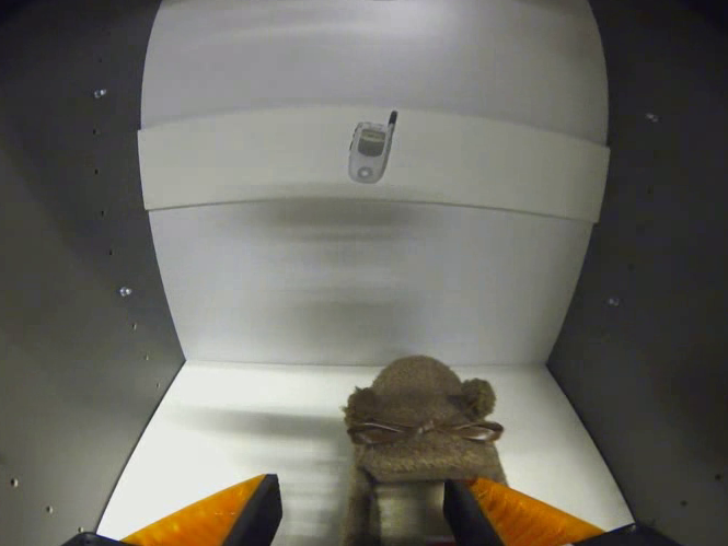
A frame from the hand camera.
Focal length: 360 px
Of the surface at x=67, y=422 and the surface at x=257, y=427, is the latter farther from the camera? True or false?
true
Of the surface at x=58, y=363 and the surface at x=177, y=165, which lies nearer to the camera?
the surface at x=58, y=363
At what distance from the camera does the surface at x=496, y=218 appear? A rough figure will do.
240 millimetres
